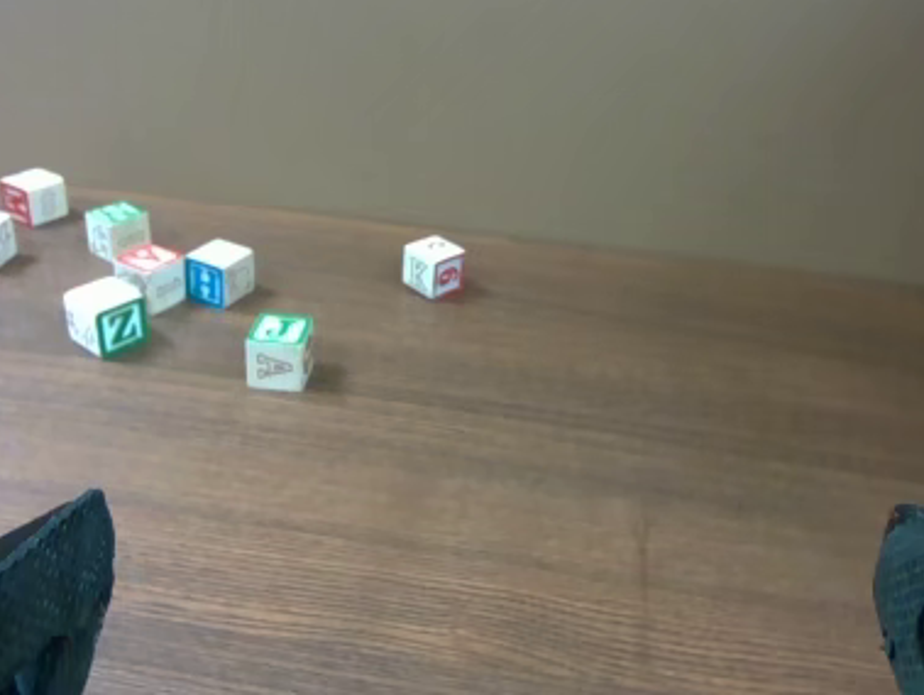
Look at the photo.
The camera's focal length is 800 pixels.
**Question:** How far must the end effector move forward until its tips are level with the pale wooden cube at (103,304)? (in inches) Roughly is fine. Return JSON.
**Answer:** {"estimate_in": 12}

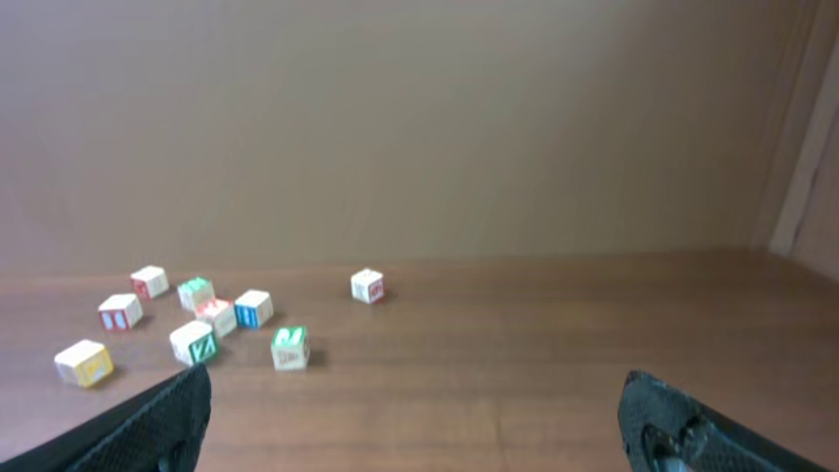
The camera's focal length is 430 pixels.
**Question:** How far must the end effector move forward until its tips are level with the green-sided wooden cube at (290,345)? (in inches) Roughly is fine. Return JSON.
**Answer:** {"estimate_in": 10}

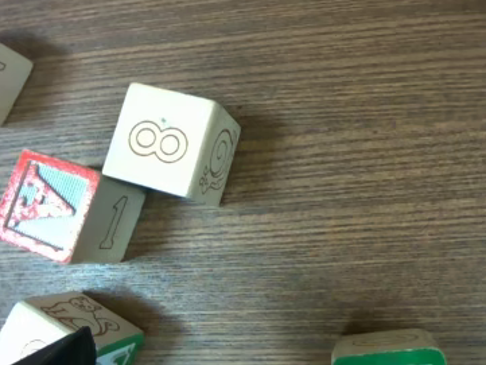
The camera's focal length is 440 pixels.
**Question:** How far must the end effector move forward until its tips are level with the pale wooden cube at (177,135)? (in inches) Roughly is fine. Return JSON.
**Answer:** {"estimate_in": 2}

